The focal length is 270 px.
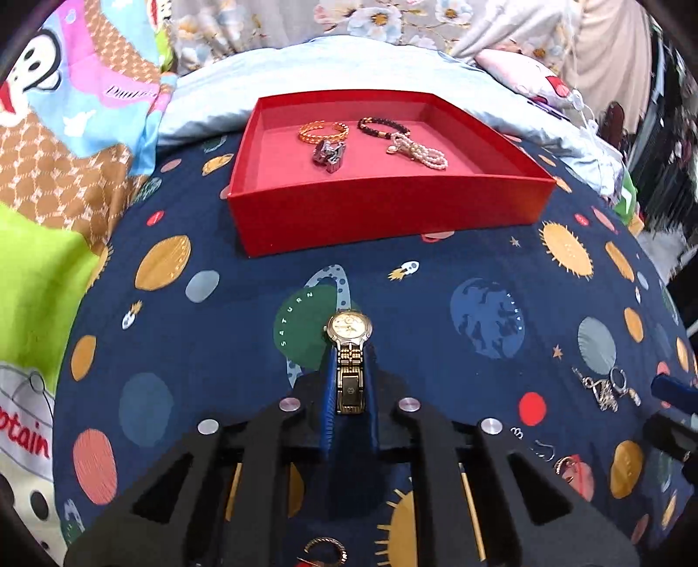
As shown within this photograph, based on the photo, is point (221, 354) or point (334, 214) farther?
point (334, 214)

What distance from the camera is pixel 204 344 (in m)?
0.127

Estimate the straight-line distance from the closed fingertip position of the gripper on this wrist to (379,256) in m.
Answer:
0.065

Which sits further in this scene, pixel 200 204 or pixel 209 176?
pixel 209 176

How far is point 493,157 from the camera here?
22.7 cm

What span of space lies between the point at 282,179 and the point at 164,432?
21.0 centimetres

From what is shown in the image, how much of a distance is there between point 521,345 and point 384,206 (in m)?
0.117

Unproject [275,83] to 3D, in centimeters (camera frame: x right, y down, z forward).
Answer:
(-12.5, -34.1, 35.1)

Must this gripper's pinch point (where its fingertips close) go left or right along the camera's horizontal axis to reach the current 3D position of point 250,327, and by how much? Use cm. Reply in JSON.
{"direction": "left", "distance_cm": 5.2}

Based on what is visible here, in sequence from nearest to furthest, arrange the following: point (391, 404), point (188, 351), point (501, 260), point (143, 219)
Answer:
point (391, 404)
point (188, 351)
point (501, 260)
point (143, 219)

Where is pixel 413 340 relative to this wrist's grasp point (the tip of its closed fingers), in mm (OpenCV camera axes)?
(34, -5, 4)

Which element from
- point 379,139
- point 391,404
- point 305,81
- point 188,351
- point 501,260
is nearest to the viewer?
point 391,404

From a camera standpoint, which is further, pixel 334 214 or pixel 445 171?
pixel 445 171

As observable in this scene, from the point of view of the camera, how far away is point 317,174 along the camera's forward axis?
0.226m

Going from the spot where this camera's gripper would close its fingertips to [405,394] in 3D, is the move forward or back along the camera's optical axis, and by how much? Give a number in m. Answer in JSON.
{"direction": "back", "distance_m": 0.046}

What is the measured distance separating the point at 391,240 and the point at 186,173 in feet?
0.783

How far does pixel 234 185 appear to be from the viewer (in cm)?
13.6

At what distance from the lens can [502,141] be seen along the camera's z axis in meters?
0.207

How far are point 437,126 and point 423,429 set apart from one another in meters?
0.364

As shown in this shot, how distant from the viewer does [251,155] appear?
200mm

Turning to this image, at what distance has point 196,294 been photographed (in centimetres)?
14.6

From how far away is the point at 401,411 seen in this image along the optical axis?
0.239 feet

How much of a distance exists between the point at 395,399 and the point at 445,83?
26.07 inches

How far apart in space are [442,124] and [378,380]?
0.339 m

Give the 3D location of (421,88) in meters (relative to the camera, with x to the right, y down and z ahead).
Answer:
(0.126, -0.338, 0.364)

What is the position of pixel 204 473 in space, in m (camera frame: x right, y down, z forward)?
(-0.036, 0.047, 0.047)

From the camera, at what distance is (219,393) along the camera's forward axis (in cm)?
11.2
